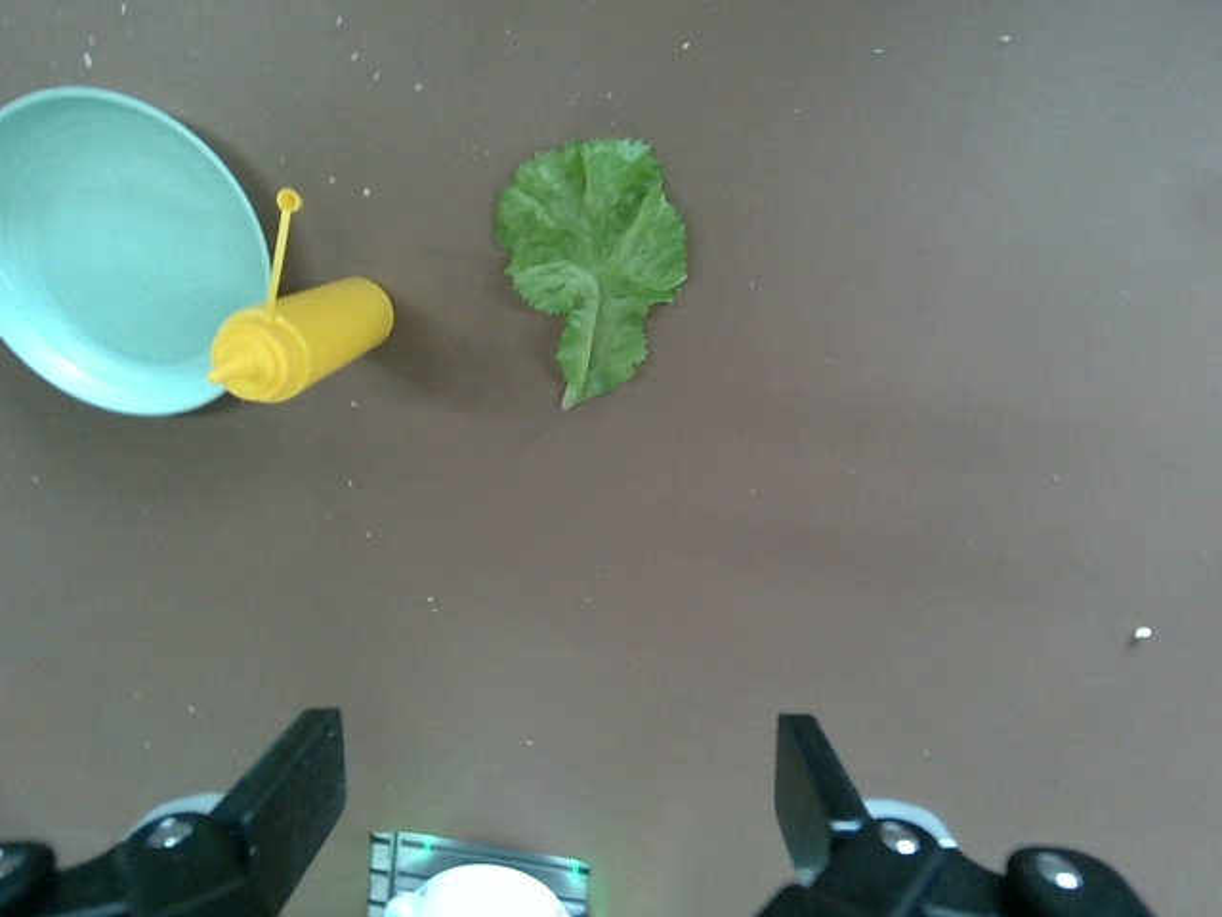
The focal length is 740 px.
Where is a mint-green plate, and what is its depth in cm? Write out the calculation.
Location: (115, 251)
Endpoints: (134, 98), (134, 415)
Span in the image = 415 - 98 = 317 px
Physical span: about 19.9 cm
Distance = focal length * physical span / span in the image = 740 * 19.9 / 317 = 46.5 cm
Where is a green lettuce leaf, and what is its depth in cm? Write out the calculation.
Location: (596, 258)
Endpoints: (553, 149), (641, 362)
Span in the image = sqrt((641 - 553)^2 + (362 - 149)^2) = 230 px
Physical span: about 14.4 cm
Distance = focal length * physical span / span in the image = 740 * 14.4 / 230 = 46.3 cm
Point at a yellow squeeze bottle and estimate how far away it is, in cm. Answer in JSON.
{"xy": [296, 342], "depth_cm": 36.1}
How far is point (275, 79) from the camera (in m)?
0.446
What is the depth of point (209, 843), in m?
0.105
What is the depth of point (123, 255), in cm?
48.0
